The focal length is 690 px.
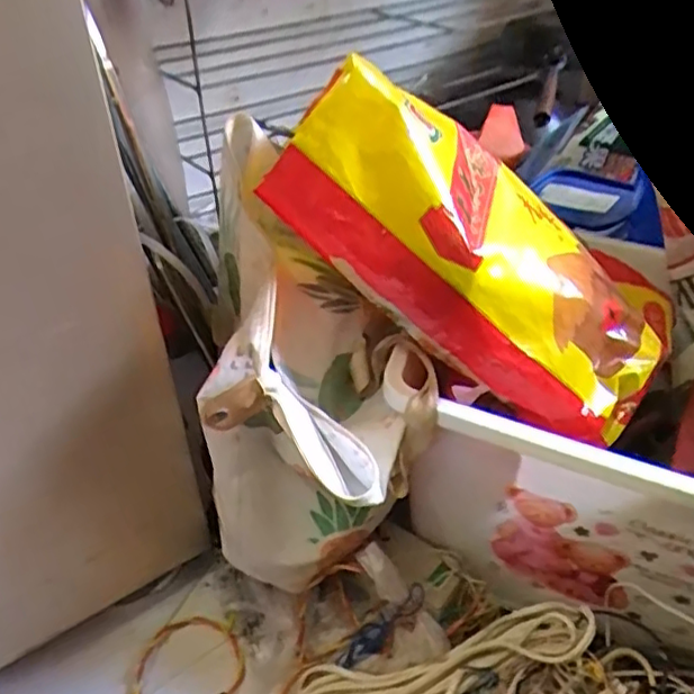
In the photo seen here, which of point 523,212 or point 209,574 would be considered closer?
point 523,212

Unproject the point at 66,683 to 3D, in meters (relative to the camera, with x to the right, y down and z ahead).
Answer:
(-0.309, 0.371, 0.759)

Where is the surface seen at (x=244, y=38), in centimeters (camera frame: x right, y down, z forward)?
(-22.0, -66.2, 148.4)

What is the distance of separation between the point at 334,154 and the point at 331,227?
0.192 ft

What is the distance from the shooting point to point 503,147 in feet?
3.790

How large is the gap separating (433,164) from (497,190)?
0.132 m

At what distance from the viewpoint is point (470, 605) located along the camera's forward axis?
28.63 inches

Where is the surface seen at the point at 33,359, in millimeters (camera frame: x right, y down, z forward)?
(-273, 11, 601)

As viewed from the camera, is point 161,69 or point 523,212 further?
point 161,69

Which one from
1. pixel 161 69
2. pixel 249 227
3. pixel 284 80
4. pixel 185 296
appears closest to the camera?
pixel 249 227

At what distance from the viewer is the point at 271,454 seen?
2.252 feet

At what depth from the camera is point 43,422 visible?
65.5 centimetres

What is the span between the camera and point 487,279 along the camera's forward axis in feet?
1.931

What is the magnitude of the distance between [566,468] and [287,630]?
347 millimetres

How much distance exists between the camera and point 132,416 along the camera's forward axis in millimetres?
705

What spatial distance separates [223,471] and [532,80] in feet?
4.673

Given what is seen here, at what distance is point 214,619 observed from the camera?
32.12 inches

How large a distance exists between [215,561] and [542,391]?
471 mm

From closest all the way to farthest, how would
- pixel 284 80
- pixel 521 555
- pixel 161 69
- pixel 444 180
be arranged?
1. pixel 444 180
2. pixel 521 555
3. pixel 161 69
4. pixel 284 80

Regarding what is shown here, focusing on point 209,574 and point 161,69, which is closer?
point 209,574

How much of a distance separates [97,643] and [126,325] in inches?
16.28

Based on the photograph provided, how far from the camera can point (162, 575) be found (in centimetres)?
81.6

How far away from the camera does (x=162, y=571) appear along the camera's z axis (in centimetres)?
80.3
